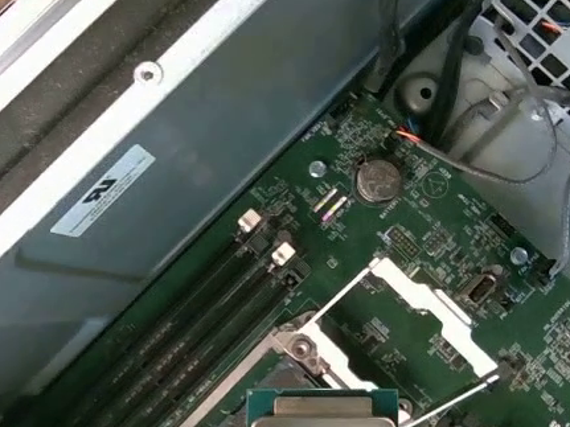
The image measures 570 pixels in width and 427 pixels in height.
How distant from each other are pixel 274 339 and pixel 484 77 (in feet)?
0.559

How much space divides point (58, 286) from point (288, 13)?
0.102 meters

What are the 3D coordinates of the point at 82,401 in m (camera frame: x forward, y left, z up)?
(0.228, 0.090, -0.084)

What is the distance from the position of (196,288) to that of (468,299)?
12.0cm

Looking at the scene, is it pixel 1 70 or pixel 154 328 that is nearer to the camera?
pixel 154 328

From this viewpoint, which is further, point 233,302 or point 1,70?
point 1,70

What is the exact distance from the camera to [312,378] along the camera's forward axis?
8.87 inches

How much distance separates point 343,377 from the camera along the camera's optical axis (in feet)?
0.721

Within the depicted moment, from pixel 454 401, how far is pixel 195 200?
14.2 cm

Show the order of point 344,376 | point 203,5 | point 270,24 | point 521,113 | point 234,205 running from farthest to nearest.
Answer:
point 521,113, point 234,205, point 344,376, point 270,24, point 203,5

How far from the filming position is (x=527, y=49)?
24.4cm

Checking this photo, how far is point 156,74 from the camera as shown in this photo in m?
0.094

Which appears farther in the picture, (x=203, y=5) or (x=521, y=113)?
(x=521, y=113)

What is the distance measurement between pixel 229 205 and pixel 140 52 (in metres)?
0.149

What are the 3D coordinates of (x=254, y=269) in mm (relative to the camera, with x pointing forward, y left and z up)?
(234, 14, -25)

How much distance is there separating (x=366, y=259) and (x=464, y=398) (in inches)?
3.00

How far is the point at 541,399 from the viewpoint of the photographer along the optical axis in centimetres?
22.6

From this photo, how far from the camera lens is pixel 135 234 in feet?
0.579

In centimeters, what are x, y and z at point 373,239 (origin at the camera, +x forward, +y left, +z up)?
(23.9, -4.1, -1.2)

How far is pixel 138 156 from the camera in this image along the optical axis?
13.3 cm

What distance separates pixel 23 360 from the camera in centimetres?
19.0

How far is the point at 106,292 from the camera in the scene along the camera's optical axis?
201 millimetres

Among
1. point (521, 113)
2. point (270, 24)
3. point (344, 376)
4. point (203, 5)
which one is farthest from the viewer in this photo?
point (521, 113)
